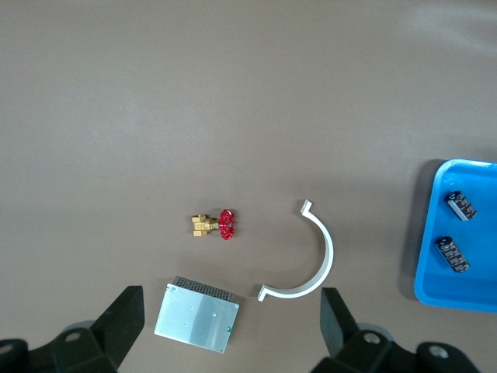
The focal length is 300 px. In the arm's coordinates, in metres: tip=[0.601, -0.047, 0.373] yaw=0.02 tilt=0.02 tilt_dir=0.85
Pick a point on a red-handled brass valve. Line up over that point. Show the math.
Red-handled brass valve: at (204, 224)
Going straight down, the gripper lands at: (243, 208)
Error right in the picture ~ -0.066 m
Error up in the picture ~ -0.024 m
Picture right, in the arm's axes = (cos(yaw), sin(yaw)) = (cos(0.02), sin(0.02)) = (1.000, 0.020)
Picture up, in the arm's axes = (-sin(yaw), cos(yaw)) = (-0.020, 1.000)
Move = error right * picture right + error up * picture up = -0.066 * (1.000, 0.020) + (-0.024) * (-0.020, 1.000) = (-0.066, -0.025) m
Goal = tip + move = (0.601, -0.047) + (-0.066, -0.025) = (0.535, -0.072) m
Length of the move = sqrt((-0.066)**2 + (-0.025)**2) = 0.071 m
Lined up before the move (within 0.02 m)? 0.071 >= 0.02, so no
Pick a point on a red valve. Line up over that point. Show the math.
Red valve: at (227, 219)
Going straight down, the gripper lands at: (243, 208)
Error right in the picture ~ -0.026 m
Error up in the picture ~ -0.012 m
Picture right, in the arm's axes = (cos(yaw), sin(yaw)) = (cos(0.02), sin(0.02)) = (1.000, 0.020)
Picture up, in the arm's axes = (-sin(yaw), cos(yaw)) = (-0.020, 1.000)
Move = error right * picture right + error up * picture up = -0.026 * (1.000, 0.020) + (-0.012) * (-0.020, 1.000) = (-0.026, -0.013) m
Goal = tip + move = (0.601, -0.047) + (-0.026, -0.013) = (0.575, -0.060) m
Length of the move = sqrt((-0.026)**2 + (-0.013)**2) = 0.029 m
Lined up before the move (within 0.02 m)? 0.029 >= 0.02, so no
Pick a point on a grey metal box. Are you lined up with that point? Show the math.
Grey metal box: at (197, 314)
Going straight down, the gripper lands at: (243, 208)
Error right in the picture ~ -0.083 m
Error up in the picture ~ -0.179 m
Picture right, in the arm's axes = (cos(yaw), sin(yaw)) = (cos(0.02), sin(0.02)) = (1.000, 0.020)
Picture up, in the arm's axes = (-sin(yaw), cos(yaw)) = (-0.020, 1.000)
Move = error right * picture right + error up * picture up = -0.083 * (1.000, 0.020) + (-0.179) * (-0.020, 1.000) = (-0.079, -0.181) m
Goal = tip + move = (0.601, -0.047) + (-0.079, -0.181) = (0.522, -0.228) m
Length of the move = sqrt((-0.079)**2 + (-0.181)**2) = 0.197 m
Lined up (within 0.02 m)? 0.197 >= 0.02, so no
